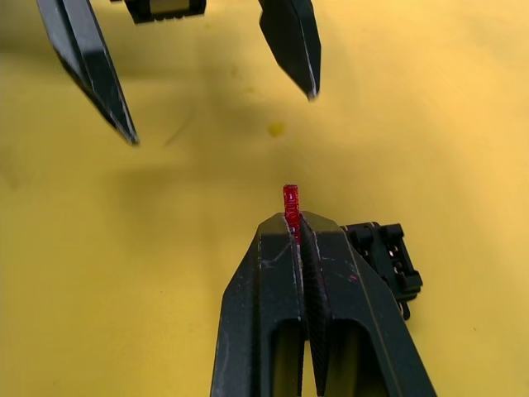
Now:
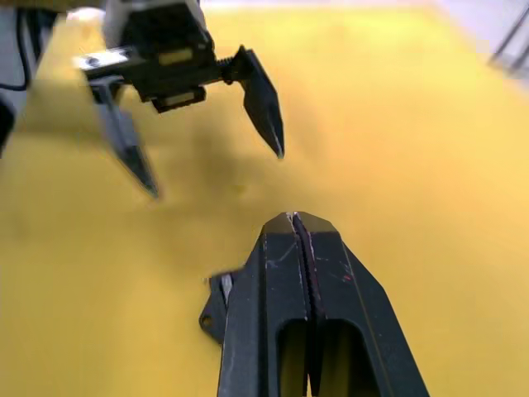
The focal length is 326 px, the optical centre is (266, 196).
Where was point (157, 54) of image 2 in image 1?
out of view
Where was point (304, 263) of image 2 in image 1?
on the gripper
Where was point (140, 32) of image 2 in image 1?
out of view
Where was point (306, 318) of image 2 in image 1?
on the gripper
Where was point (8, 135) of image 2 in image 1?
out of view
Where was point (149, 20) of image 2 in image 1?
out of view
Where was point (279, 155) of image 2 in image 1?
moved
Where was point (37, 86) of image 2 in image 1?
out of view
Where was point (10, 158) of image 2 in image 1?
out of view
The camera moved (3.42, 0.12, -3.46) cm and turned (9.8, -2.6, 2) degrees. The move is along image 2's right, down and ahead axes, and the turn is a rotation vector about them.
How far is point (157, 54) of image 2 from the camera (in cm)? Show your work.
Match in image 1: out of view, so can't triangulate
Estimated depth ≈ 19.4 cm
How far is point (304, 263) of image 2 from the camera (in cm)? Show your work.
Match in image 1: it moves with the camera, so can't triangulate
Estimated depth ≈ 7.0 cm
